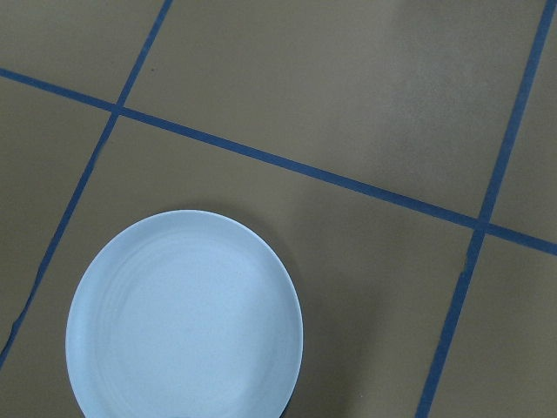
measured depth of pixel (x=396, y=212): 38.5 cm
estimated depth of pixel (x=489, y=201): 37.3 cm
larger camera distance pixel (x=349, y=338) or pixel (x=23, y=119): pixel (x=23, y=119)
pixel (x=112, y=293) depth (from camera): 40.2 cm
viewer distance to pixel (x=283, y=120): 42.3 cm
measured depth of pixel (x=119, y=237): 39.8 cm
